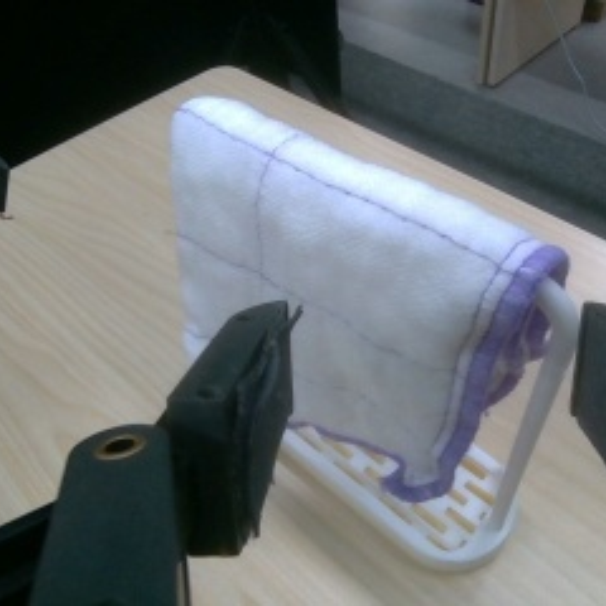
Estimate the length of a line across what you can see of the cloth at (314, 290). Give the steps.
Physical span ≈ 12.9 cm
Opposite edges: (178, 222), (510, 388)
Span in pixels = sqrt((510 - 178)^2 + (388 - 222)^2) = 371 px
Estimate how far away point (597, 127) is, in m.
1.549
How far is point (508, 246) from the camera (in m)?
0.141
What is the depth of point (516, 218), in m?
0.434
